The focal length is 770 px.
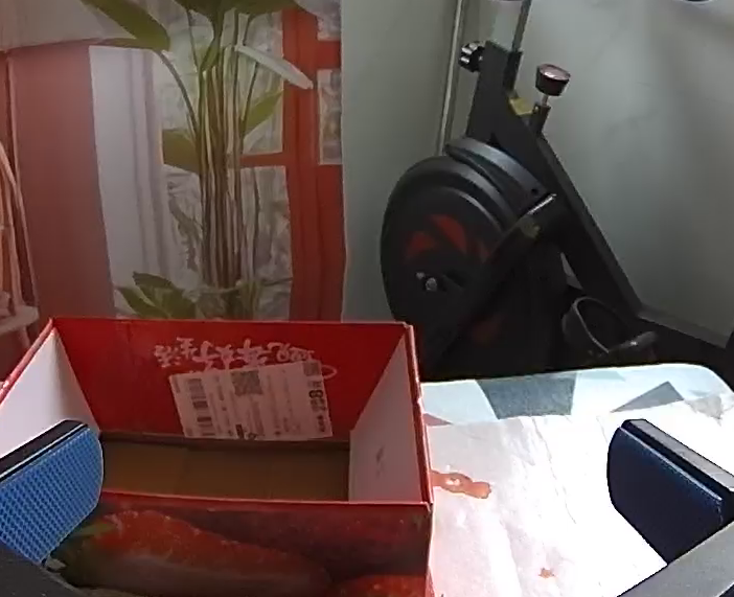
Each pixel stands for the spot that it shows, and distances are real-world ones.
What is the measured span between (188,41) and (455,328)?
0.74 metres

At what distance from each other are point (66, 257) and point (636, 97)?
3.361 ft

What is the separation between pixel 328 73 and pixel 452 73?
0.58 metres

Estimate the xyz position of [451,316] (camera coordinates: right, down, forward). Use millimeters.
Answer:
(158, 34, 1466)

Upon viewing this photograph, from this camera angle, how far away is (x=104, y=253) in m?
1.05

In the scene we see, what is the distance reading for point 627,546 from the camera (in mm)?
574

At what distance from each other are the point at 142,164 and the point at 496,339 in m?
0.71

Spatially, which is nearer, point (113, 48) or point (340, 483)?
point (340, 483)

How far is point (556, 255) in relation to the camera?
1261mm

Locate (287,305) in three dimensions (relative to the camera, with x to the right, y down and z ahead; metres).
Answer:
(-0.128, 0.012, 1.251)

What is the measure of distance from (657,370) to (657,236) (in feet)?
2.06

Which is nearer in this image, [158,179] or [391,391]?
[391,391]

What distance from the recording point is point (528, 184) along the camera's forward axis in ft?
4.12

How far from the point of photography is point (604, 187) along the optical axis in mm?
1471

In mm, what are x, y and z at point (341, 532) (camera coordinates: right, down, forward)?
(-15, 138, 446)

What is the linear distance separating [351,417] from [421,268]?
0.87 m

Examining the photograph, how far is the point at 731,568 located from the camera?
0.07 metres

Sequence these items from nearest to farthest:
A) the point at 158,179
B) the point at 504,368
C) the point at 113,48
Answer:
the point at 113,48
the point at 158,179
the point at 504,368

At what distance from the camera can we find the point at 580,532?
0.59 m

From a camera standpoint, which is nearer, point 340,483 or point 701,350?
point 340,483

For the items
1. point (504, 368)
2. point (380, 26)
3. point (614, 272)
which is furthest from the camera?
point (380, 26)

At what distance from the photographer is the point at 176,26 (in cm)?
98.4

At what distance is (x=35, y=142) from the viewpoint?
0.94 m
